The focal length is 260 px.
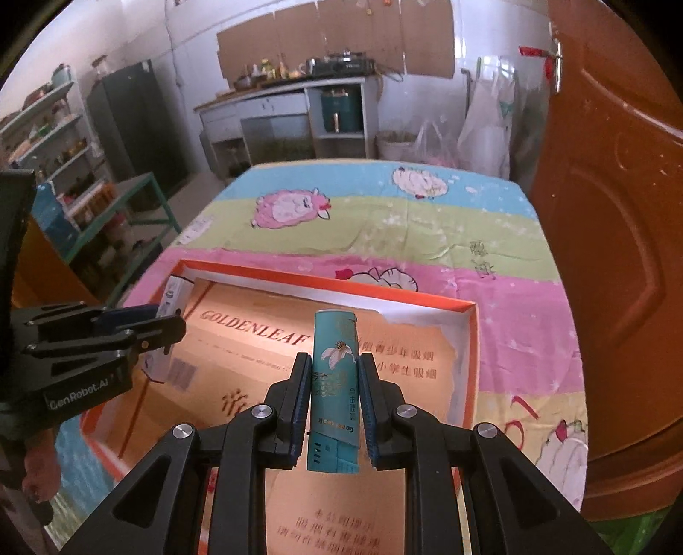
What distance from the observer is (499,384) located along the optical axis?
0.554 ft

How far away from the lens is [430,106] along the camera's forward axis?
4.455ft

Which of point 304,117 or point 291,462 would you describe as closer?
point 291,462

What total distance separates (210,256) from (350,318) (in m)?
0.249

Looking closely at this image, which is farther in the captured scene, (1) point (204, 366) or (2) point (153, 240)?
(2) point (153, 240)

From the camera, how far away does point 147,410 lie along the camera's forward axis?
0.178 meters

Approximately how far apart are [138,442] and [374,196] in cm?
40.5

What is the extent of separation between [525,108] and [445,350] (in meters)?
1.454

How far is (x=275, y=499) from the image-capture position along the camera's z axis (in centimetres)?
13.3

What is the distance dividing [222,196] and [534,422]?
538 mm

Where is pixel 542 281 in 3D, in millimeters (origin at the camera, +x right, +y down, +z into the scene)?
(227, -13, 226)

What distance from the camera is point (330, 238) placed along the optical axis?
0.299m

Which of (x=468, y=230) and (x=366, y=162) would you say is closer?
(x=468, y=230)

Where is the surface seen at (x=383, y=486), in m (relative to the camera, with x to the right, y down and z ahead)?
(0.030, 0.125, 0.134)

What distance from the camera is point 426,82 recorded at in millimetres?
1251

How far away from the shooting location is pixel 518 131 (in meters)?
0.917

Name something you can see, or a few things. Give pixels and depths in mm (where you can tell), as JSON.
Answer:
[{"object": "teal lighter", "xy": [334, 389], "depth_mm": 113}, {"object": "orange door", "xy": [619, 214]}]

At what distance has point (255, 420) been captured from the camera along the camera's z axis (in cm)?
7.0
